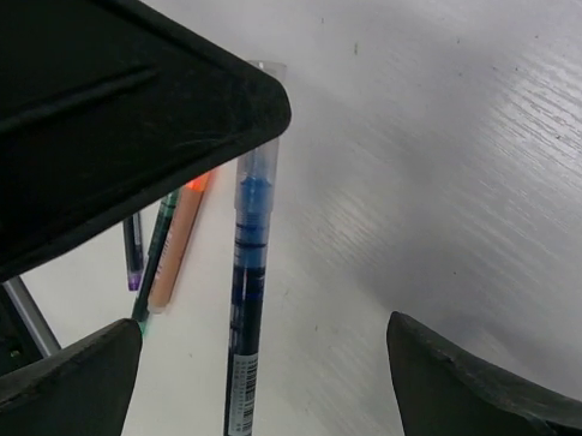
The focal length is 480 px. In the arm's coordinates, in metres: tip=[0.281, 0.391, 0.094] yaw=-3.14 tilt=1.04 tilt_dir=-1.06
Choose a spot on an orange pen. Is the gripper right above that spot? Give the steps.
Orange pen: pixel (187, 207)
Spot straight below the gripper: (262, 326)
Error right in the picture ≈ -0.098 m
Error up in the picture ≈ 0.048 m
Picture right, in the arm's axes = (cos(yaw), sin(yaw)) = (cos(-3.14), sin(-3.14)) = (-1.000, -0.002)
Picture up, in the arm's axes = (-sin(yaw), cos(yaw)) = (0.002, -1.000)
Move = error right × picture right + error up × picture up = -0.098 × (-1.000, -0.002) + 0.048 × (0.002, -1.000) = (0.098, -0.048) m
New position = tip + move = (0.281, 0.391) + (0.098, -0.048) = (0.379, 0.343) m
Distance to move = √(0.098² + (-0.048)²) = 0.109 m
Lined up (within 0.02 m)? 0.109 ≥ 0.02, so no
